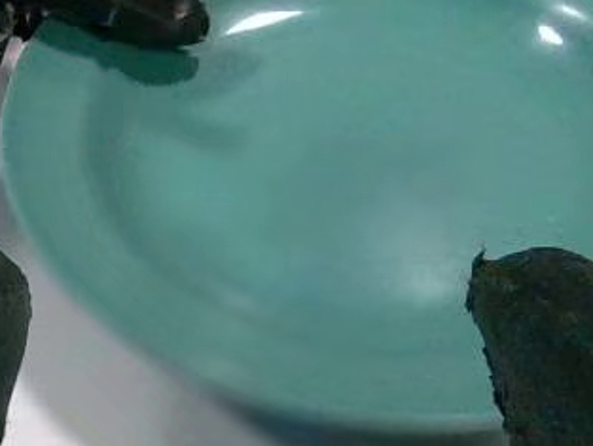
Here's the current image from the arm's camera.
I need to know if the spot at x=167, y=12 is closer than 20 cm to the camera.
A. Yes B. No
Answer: B.
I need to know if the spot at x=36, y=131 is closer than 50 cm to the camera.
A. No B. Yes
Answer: B.
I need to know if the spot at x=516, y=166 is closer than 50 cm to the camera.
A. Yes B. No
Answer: A.
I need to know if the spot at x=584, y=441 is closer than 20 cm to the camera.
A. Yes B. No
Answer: A.
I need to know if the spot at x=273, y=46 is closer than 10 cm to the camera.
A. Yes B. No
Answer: B.
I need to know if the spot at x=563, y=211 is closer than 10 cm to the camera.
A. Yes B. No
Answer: B.
